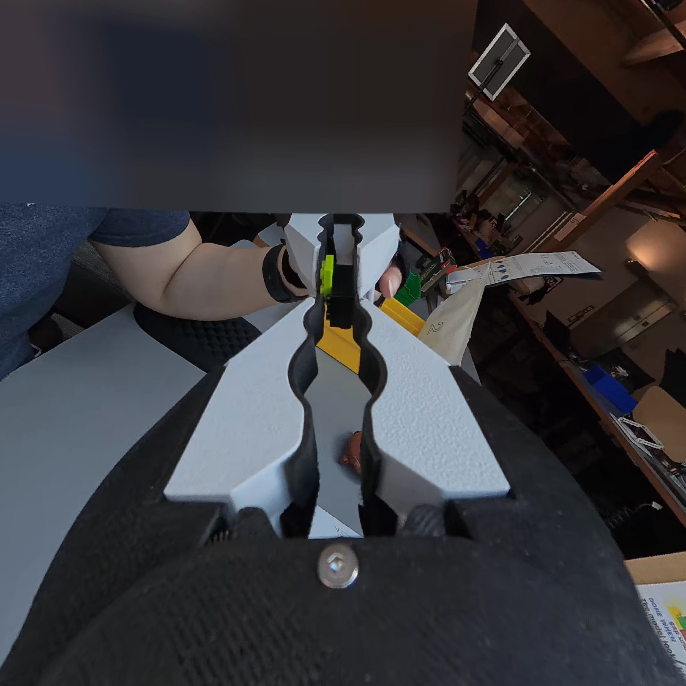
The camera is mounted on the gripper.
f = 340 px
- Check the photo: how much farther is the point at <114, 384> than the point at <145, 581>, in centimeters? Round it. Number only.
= 32
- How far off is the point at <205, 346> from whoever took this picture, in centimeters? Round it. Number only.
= 46
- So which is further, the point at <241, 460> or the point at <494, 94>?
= point at <494, 94>
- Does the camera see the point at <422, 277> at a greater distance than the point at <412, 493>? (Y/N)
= Y
